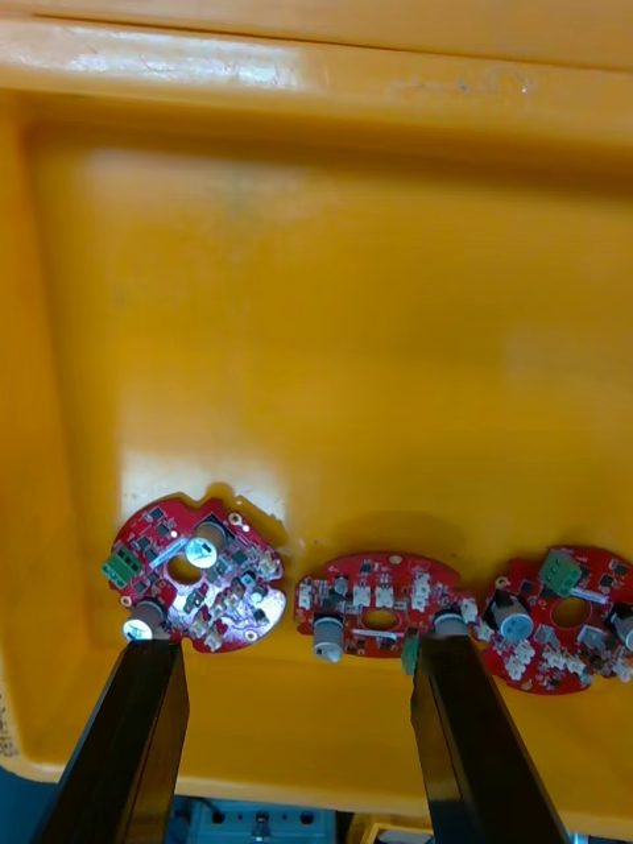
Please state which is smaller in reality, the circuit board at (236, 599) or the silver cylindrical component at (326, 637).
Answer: The silver cylindrical component.
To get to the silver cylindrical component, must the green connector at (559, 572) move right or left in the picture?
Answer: Left.
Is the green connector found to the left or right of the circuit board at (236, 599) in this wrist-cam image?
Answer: Right.
